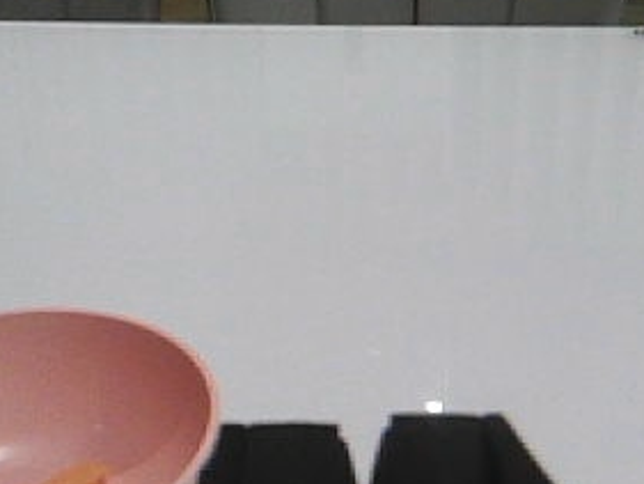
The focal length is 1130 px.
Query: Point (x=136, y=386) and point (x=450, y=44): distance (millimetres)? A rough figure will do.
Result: 528 millimetres.
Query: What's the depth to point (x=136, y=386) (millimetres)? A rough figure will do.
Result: 402 millimetres.
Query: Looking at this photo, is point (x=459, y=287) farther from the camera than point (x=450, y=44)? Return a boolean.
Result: False
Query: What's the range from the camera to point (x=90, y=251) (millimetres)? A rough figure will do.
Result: 570 millimetres.
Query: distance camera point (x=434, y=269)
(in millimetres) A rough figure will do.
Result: 549 millimetres.
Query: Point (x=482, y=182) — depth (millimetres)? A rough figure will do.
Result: 638 millimetres.
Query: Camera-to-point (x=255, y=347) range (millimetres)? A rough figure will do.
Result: 488 millimetres.
